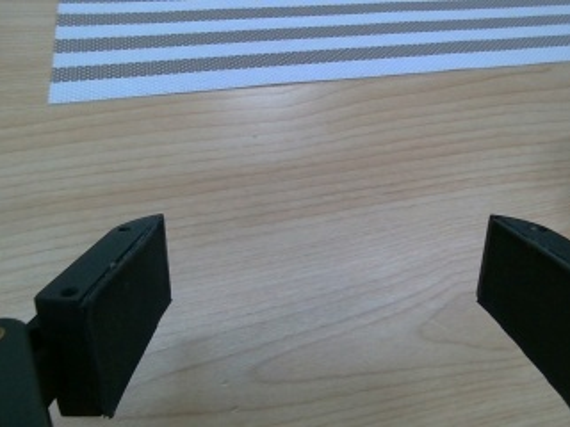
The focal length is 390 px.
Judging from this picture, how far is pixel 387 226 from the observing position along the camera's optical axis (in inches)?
6.19

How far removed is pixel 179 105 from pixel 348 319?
123 millimetres

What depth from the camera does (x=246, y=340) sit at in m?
0.128

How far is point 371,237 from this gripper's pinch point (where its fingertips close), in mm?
46

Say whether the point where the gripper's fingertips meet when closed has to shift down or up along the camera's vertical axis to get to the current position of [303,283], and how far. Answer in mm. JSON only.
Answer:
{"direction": "down", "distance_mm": 18}

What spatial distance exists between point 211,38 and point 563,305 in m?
0.205

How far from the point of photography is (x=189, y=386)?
0.390 ft

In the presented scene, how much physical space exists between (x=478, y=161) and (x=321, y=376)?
12.6 cm

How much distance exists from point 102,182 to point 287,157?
7.7 centimetres

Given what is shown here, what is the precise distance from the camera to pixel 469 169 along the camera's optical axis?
178 millimetres

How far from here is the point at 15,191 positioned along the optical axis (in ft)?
0.492

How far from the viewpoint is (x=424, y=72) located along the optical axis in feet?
0.705

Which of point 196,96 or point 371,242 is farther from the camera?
point 196,96

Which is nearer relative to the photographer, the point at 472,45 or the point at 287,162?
the point at 287,162

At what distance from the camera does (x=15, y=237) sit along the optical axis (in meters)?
0.140

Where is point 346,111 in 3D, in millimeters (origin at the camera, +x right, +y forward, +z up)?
(30, 192, 51)

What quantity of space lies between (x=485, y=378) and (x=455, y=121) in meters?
0.124

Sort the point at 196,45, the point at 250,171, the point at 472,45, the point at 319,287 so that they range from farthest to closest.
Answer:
the point at 472,45, the point at 196,45, the point at 250,171, the point at 319,287

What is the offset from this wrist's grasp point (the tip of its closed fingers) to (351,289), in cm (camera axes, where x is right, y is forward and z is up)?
(1.3, 2.8, -2.0)

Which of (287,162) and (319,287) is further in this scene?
(287,162)

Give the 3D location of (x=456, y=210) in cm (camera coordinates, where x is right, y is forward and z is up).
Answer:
(7.4, 16.5, 0.1)

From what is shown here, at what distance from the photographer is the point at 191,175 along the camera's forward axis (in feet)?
0.531

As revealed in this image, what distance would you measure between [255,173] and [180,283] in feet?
0.185

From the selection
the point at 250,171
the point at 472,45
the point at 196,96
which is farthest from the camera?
the point at 472,45

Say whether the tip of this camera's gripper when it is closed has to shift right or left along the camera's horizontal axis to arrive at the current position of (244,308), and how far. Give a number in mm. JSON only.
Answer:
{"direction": "left", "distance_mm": 25}

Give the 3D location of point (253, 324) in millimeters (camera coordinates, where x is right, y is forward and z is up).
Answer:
(-11, 131, -38)

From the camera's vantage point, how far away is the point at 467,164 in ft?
0.590
